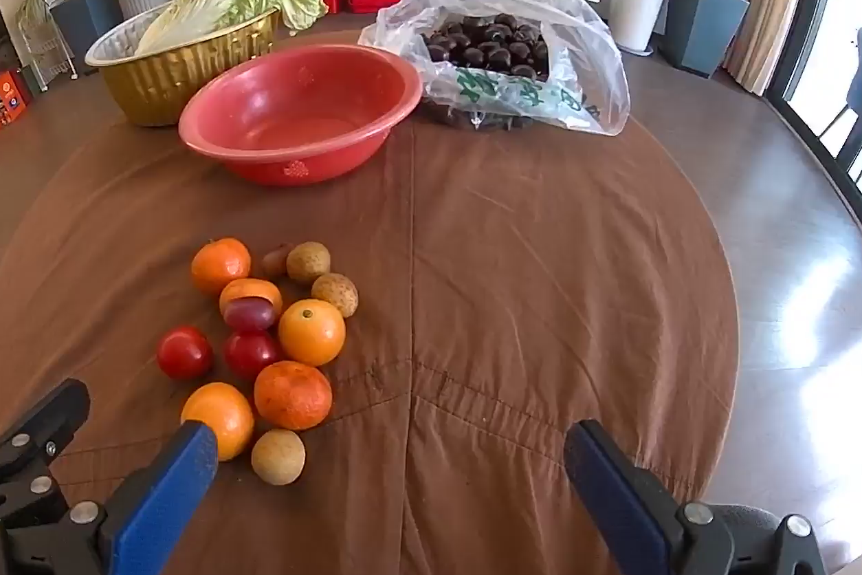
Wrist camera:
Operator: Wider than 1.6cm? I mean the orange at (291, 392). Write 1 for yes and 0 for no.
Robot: 1
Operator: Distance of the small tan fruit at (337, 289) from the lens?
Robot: Around 23.2cm
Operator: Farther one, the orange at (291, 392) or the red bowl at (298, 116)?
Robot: The red bowl
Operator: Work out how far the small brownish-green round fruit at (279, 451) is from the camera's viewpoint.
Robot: Around 18.2cm
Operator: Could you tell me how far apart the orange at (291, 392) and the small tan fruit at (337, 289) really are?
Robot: Around 6.7cm
